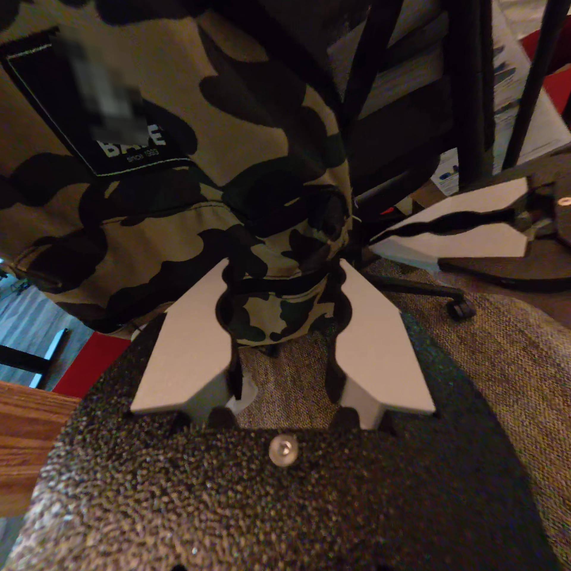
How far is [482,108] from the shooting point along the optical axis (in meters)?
0.269

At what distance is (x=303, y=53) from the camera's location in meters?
0.105

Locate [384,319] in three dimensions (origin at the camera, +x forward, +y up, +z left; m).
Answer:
(0.090, -0.013, -0.037)

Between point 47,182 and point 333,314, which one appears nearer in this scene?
point 333,314

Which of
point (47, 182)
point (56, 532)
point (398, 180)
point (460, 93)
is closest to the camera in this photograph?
point (56, 532)

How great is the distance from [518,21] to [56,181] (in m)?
2.753

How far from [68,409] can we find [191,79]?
739 millimetres

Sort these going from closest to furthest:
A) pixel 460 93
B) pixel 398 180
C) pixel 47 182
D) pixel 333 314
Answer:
1. pixel 333 314
2. pixel 47 182
3. pixel 460 93
4. pixel 398 180

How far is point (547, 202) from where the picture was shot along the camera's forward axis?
13.9 centimetres

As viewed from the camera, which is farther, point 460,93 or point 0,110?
point 460,93

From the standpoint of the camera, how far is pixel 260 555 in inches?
1.48

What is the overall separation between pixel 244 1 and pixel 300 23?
24 millimetres

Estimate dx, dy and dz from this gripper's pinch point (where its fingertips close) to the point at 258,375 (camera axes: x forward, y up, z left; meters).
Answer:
(0.717, -0.340, 0.097)

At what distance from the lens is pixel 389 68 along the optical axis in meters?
0.259

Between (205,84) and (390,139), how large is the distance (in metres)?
0.285

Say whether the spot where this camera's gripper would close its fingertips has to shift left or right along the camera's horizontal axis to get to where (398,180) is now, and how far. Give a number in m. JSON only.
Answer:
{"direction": "right", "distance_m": 0.165}

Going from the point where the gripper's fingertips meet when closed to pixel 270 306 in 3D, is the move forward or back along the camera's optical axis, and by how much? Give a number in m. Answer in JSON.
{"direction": "forward", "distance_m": 0.050}

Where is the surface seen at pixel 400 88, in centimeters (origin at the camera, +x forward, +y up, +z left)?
(27.1, 22.3, -13.0)

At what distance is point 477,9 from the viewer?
22.3cm

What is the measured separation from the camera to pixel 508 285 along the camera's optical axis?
13.0 cm

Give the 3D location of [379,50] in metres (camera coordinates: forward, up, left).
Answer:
(0.217, 0.213, -0.085)

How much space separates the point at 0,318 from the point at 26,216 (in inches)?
148.85

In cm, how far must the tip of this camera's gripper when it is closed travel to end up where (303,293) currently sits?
4.1

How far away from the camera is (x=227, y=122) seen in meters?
0.106

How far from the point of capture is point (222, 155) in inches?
4.58

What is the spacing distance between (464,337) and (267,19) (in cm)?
81.0

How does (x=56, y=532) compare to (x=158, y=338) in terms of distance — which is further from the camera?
(x=158, y=338)
